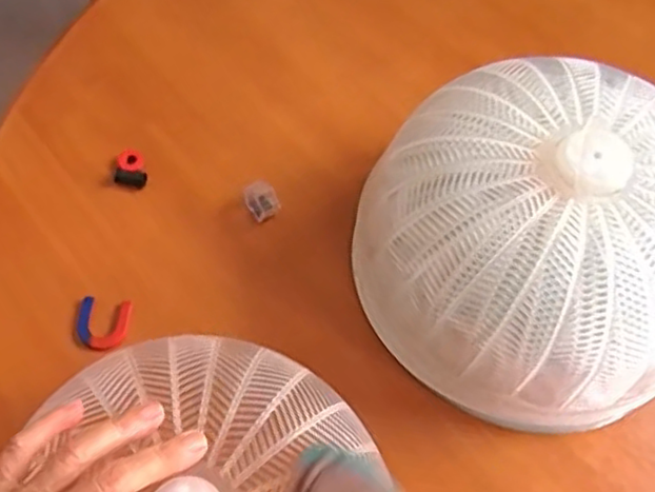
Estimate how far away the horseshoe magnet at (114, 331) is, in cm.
51.4
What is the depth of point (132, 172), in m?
0.582
